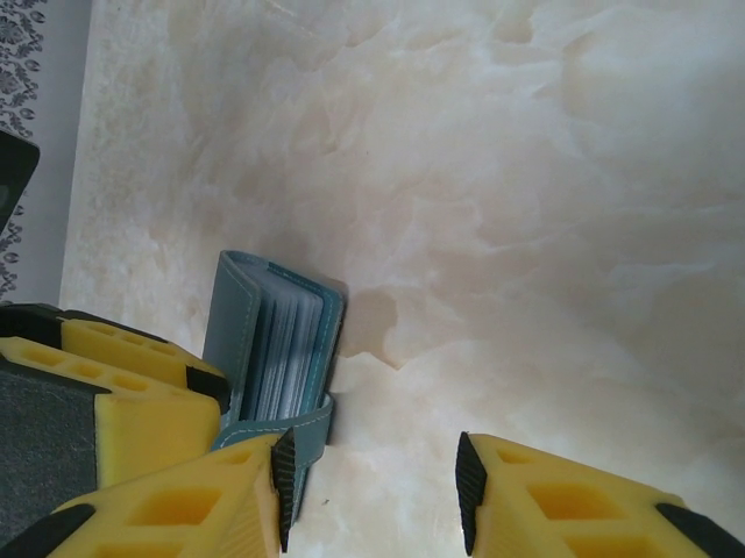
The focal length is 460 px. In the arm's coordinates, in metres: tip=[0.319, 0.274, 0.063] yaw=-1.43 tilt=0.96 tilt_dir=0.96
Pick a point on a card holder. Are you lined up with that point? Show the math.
Card holder: pixel (236, 334)
Going straight down, the gripper lands at: (506, 426)
Gap right in the image ≈ -0.091 m
Gap up in the image ≈ 0.028 m
Image right, in the arm's axes = (cos(yaw), sin(yaw)) = (cos(-1.43), sin(-1.43)) = (0.140, -0.990)
Image up, in the arm's axes = (-sin(yaw), cos(yaw)) = (0.990, 0.140)
Move = gap right × image right + gap up × image up = -0.091 × (0.140, -0.990) + 0.028 × (0.990, 0.140) = (0.015, 0.094) m
Target = tip + move = (0.319, 0.274) + (0.015, 0.094) = (0.334, 0.368) m
Length of the move = √(0.015² + 0.094²) = 0.095 m
Lined up (within 0.02 m)? 0.095 ≥ 0.02, so no
